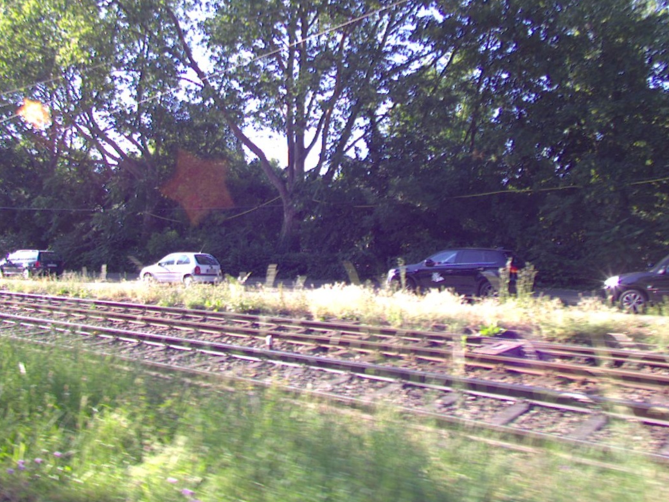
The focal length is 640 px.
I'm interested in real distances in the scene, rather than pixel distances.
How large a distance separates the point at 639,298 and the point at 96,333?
1288 cm

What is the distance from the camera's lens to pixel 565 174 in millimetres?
25062

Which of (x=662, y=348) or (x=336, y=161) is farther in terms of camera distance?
(x=336, y=161)

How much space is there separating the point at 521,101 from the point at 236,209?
51.2 ft

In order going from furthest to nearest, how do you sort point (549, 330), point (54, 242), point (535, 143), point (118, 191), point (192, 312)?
point (54, 242) → point (118, 191) → point (535, 143) → point (192, 312) → point (549, 330)

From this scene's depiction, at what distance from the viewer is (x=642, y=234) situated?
21061mm

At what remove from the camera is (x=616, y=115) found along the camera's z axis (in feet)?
77.2

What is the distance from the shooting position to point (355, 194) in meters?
25.2

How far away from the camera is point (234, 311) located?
546 inches

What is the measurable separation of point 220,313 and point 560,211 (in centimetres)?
1380

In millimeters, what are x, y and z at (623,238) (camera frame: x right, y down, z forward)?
(9299, -391, 21752)

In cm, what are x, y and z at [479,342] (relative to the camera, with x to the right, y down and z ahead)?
(214, 133, 986)

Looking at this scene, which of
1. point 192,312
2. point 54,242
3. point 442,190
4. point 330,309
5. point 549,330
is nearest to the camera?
point 549,330

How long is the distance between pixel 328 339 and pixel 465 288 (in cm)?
832

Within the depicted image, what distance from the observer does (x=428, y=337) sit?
34.0 ft

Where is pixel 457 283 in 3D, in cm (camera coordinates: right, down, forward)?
(347, 90, 1874)

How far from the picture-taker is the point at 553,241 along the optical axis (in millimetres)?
24310

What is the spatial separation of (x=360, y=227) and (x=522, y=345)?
769 inches

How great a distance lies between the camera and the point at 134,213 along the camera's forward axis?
32309 millimetres

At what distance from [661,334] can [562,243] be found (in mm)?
14976

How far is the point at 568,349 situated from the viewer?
9.09 meters

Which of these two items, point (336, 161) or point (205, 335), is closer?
point (205, 335)

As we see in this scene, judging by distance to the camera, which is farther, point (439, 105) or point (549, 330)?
point (439, 105)
